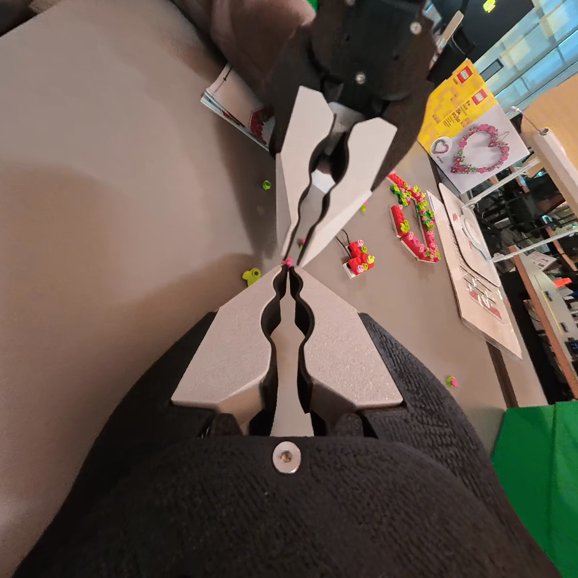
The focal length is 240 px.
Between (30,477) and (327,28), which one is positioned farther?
(327,28)

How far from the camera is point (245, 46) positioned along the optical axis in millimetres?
228

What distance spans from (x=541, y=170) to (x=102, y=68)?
18.884 ft

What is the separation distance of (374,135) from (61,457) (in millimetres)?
217

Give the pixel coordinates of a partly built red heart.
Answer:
[412, 215]

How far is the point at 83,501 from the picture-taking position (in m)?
0.047

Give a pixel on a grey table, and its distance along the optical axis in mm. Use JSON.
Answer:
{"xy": [109, 187], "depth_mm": 142}

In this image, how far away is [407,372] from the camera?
0.072 meters

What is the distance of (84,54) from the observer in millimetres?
164

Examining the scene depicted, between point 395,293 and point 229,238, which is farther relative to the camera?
point 395,293

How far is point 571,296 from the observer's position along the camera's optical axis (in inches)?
178.09

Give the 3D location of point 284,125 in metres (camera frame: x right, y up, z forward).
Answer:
(-0.002, 0.098, 0.145)

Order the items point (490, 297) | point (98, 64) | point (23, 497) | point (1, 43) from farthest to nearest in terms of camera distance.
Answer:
point (490, 297) → point (98, 64) → point (1, 43) → point (23, 497)

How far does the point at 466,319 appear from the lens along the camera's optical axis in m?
0.351

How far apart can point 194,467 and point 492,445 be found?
364mm

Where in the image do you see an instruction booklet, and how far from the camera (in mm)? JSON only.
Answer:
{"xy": [240, 106], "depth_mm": 240}

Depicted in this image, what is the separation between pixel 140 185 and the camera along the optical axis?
0.501 ft

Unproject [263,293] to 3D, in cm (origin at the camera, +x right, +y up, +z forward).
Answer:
(-1.1, -0.2, 10.8)

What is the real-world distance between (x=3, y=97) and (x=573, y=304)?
7.271m

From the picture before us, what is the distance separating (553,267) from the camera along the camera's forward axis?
12.531 ft
